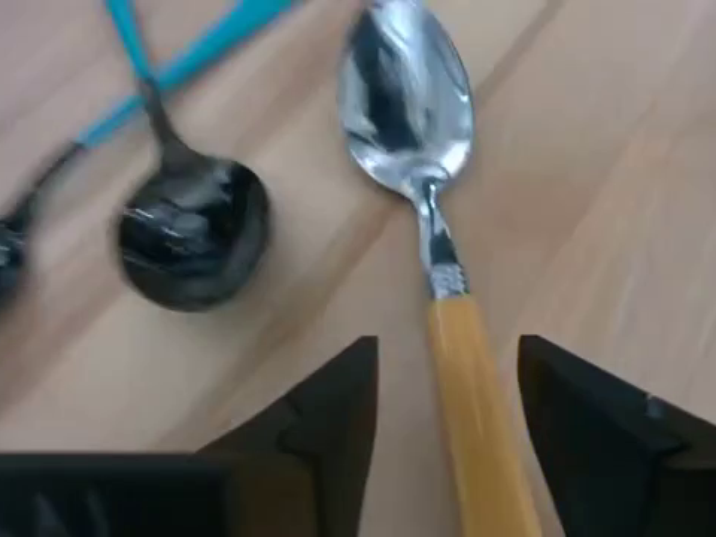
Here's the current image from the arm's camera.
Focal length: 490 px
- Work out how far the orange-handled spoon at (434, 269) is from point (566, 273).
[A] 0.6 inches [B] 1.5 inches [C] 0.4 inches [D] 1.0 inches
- B
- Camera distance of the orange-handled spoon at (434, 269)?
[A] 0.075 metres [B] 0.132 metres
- B
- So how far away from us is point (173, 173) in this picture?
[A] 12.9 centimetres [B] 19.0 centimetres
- A
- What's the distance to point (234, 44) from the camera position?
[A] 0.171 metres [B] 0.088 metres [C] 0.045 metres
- A
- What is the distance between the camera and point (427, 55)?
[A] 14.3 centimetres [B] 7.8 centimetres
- A
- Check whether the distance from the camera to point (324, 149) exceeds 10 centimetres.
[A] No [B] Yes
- B
